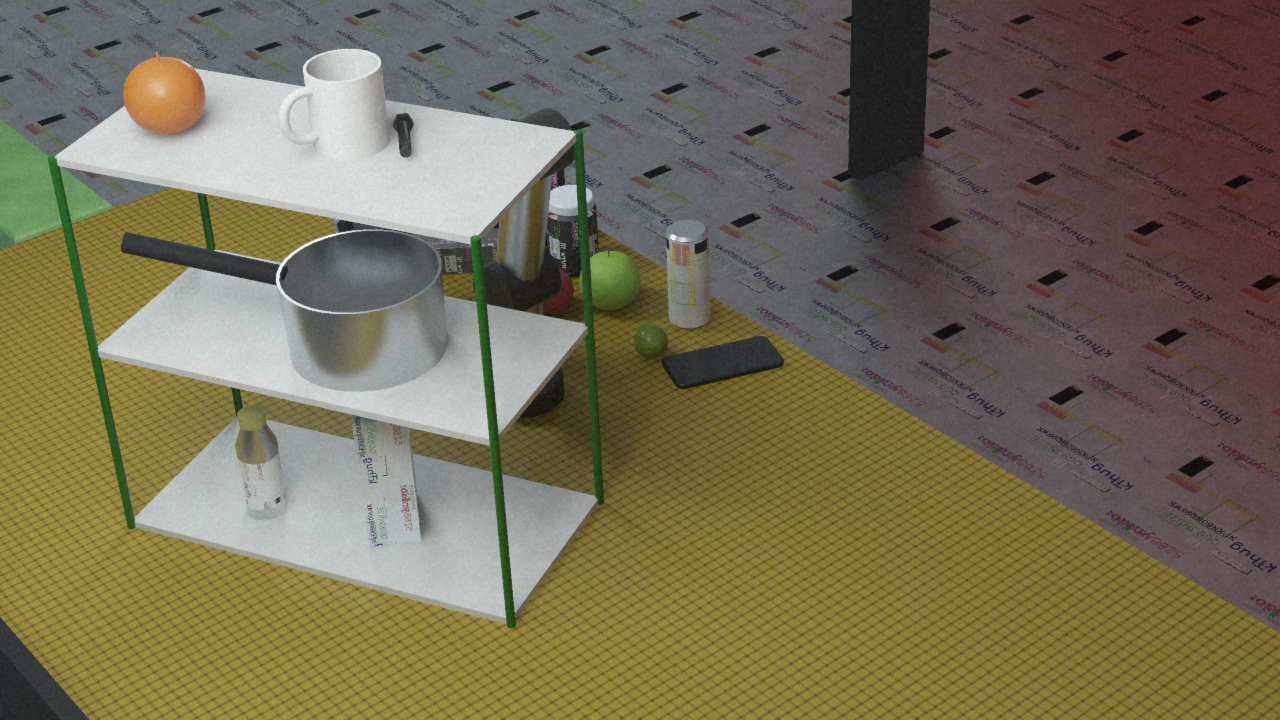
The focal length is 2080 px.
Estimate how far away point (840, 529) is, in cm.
228.2
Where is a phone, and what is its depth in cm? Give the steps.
Pixel: (722, 362)
Edges: (668, 374), (776, 350)
Apparent size = sqrt((776 - 668)^2 + (374 - 350)^2) = 111 px
Actual size ≈ 14.1 cm
Distance = focal length * actual size / apparent size = 2080 * 14.1 / 111 = 264.2 cm
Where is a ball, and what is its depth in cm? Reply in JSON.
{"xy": [650, 341], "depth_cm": 255.5}
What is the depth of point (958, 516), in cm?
229.3
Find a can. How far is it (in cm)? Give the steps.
Pixel: (688, 274)
Edges: (687, 220), (689, 328)
Apparent size = sqrt((689 - 687)^2 + (328 - 220)^2) = 108 px
Actual size ≈ 14.0 cm
Distance = focal length * actual size / apparent size = 2080 * 14.0 / 108 = 269.6 cm
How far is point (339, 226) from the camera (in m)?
2.611
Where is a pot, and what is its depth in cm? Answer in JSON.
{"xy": [343, 286], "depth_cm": 223.1}
